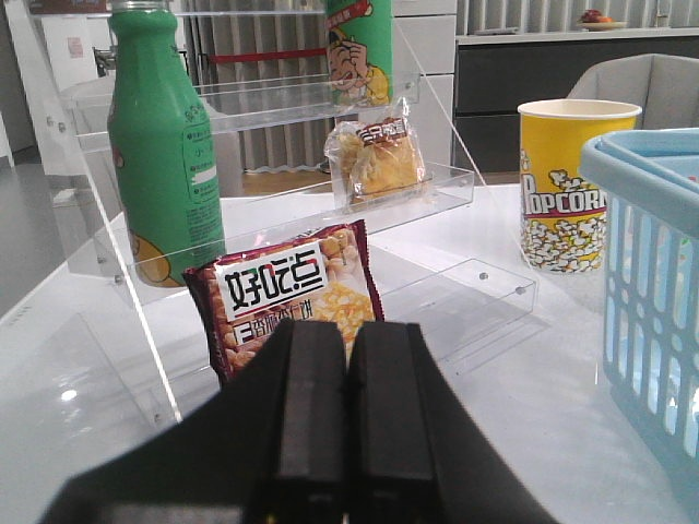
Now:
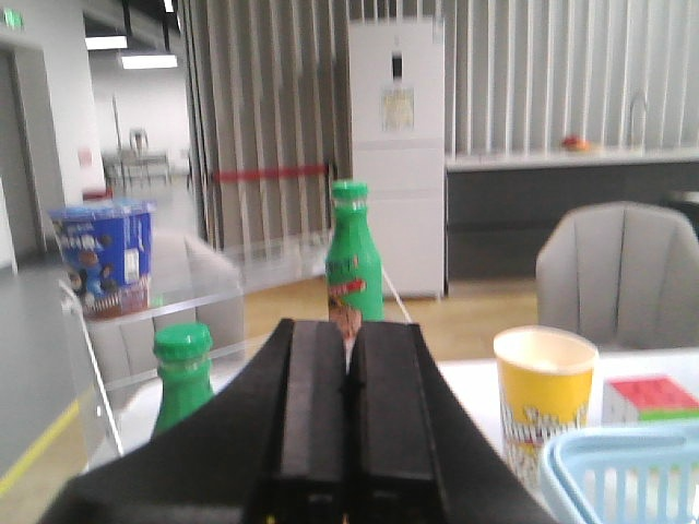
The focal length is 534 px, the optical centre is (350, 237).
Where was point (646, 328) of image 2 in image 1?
hidden
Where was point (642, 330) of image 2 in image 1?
hidden
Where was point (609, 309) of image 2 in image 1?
hidden
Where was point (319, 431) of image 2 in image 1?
on the gripper
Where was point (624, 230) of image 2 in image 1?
[651, 79]
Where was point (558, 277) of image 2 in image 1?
hidden
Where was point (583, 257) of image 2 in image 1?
hidden
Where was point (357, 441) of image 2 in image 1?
on the gripper
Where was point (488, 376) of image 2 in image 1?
[503, 190]
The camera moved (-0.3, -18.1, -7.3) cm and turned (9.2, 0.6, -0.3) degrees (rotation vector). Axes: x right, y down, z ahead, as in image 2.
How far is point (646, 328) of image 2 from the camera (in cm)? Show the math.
In image 1: hidden, so can't triangulate
Depth by eye ≈ 169.6 cm
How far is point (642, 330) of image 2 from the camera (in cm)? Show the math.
In image 1: hidden, so can't triangulate
Depth by eye ≈ 170.5 cm
